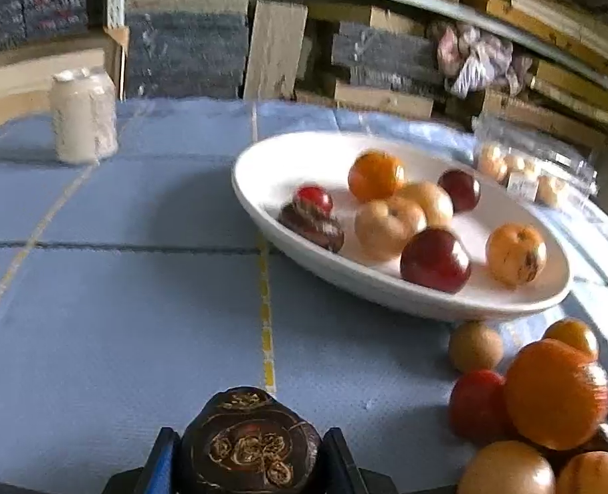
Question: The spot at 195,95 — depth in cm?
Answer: The distance between the lens and the spot at 195,95 is 126.1 centimeters.

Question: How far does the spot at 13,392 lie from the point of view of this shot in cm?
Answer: The camera sees the spot at 13,392 at a depth of 13.9 centimeters.

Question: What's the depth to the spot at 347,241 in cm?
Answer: The spot at 347,241 lies at roughly 27.1 centimeters from the camera.

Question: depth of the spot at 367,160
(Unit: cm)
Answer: In this image, the depth of the spot at 367,160 is roughly 30.9 centimeters.

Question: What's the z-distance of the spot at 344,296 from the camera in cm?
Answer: The spot at 344,296 is at a depth of 23.1 centimeters.

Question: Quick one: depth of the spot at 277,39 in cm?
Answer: Judging by eye, the spot at 277,39 is 122.0 centimeters from the camera.

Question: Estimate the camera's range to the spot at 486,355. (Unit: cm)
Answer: From where the picture was taken, the spot at 486,355 is about 18.3 centimeters away.

